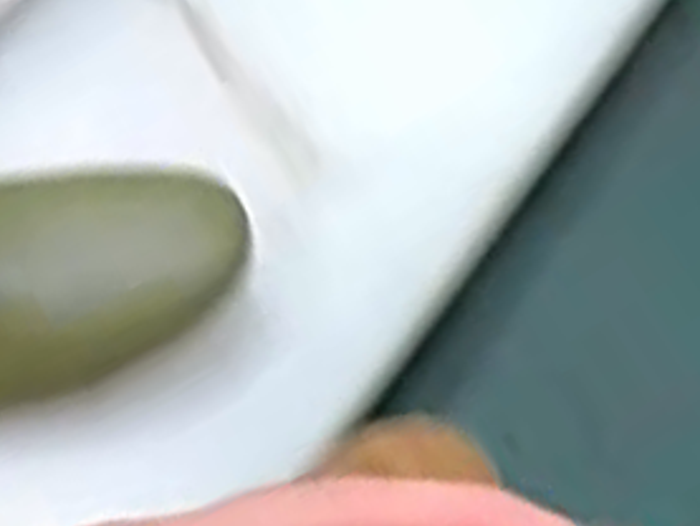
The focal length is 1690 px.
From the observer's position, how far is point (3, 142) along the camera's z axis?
2.301 feet

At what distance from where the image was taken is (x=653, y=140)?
0.766 metres

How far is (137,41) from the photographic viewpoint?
2.435 feet

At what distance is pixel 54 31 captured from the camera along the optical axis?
731mm

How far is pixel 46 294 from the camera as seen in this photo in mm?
615

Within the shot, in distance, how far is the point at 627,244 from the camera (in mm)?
738

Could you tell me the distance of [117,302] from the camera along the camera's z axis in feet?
2.055

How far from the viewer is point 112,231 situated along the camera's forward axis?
62.1 cm
